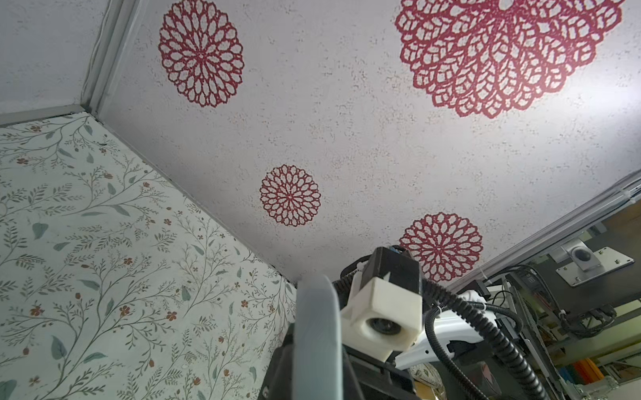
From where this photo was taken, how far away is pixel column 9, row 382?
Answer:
30.6 cm.
